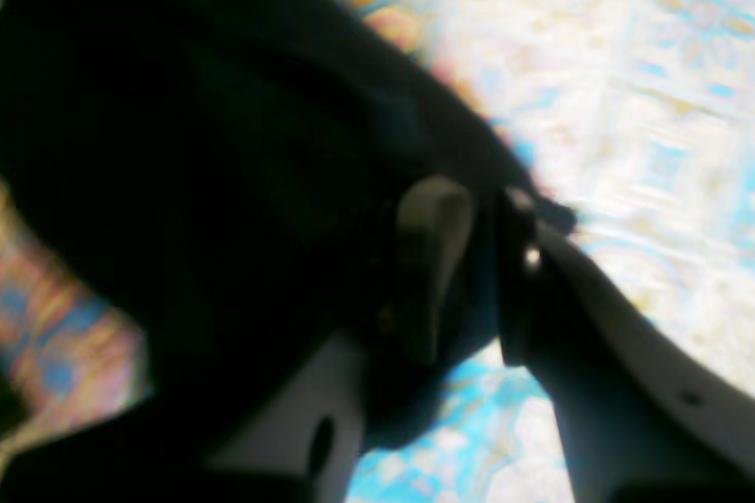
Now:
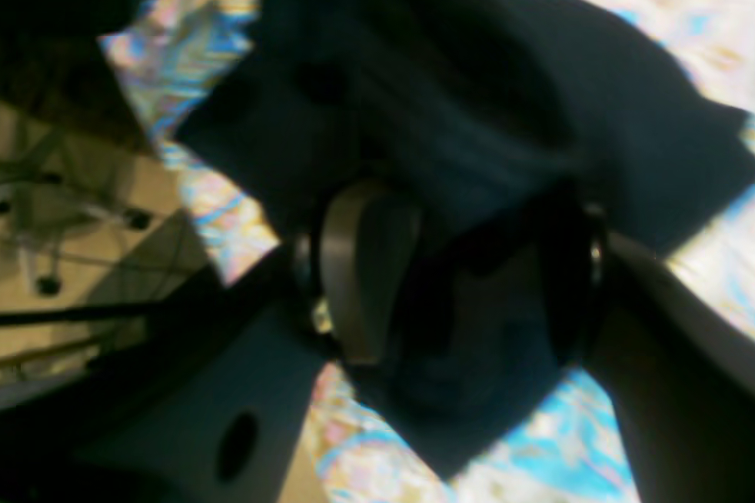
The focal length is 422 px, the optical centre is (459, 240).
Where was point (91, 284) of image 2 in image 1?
out of view
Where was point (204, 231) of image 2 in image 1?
out of view
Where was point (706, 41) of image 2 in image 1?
[551, 117]
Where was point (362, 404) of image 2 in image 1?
hidden
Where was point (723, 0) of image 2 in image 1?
[570, 83]
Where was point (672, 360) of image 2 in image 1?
on the gripper
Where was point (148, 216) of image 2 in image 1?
out of view
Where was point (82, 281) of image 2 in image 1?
out of view
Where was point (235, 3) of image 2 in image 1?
out of view
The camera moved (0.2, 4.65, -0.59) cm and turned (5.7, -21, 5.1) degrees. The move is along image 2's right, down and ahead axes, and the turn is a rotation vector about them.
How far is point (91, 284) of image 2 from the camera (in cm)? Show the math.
Match in image 1: out of view, so can't triangulate
Depth by eye ≈ 107.5 cm
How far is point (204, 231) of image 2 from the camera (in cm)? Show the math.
Match in image 1: out of view, so can't triangulate
Depth by eye ≈ 27.4 cm
